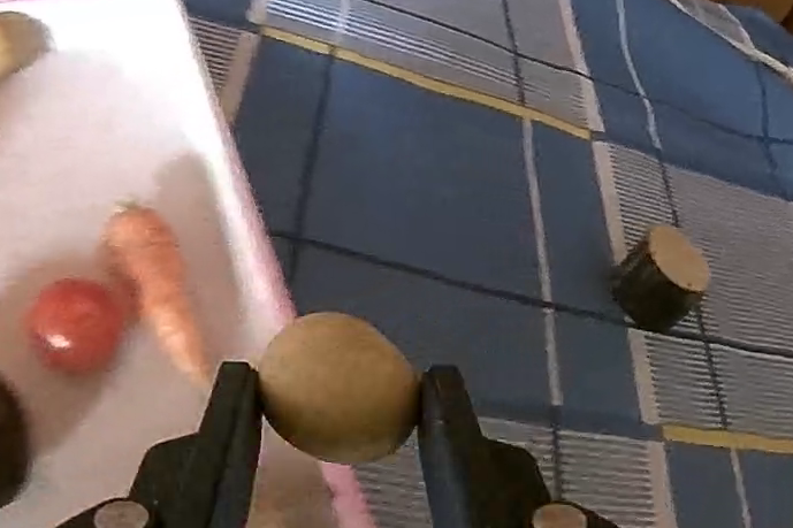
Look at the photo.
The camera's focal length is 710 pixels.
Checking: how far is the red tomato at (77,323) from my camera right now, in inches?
The camera is 6.9 inches from the red tomato at (77,323).

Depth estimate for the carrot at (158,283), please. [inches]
Its depth is about 7.7 inches.

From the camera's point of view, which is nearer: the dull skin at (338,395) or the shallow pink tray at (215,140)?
The dull skin is closer.

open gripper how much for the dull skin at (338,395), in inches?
Something like 1.1 inches.

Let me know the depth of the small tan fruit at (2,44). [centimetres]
Somewhere near 24.6 centimetres.

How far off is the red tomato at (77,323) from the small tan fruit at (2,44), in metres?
Approximately 0.130 metres.

